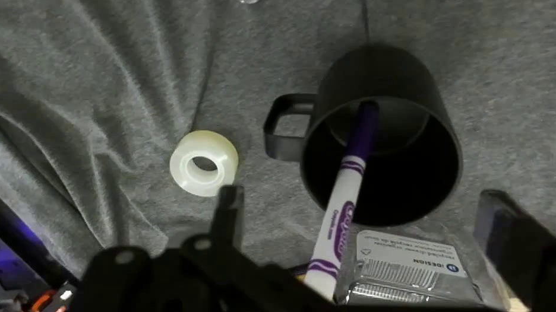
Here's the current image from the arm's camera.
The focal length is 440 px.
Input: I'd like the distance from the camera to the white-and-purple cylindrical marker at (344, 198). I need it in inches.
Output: Around 9.6 in
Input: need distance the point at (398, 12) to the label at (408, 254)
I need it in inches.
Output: Around 7.3 in
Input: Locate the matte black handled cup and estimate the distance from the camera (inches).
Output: (405, 164), 11.4 in
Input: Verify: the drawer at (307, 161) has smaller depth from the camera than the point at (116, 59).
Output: Not in view
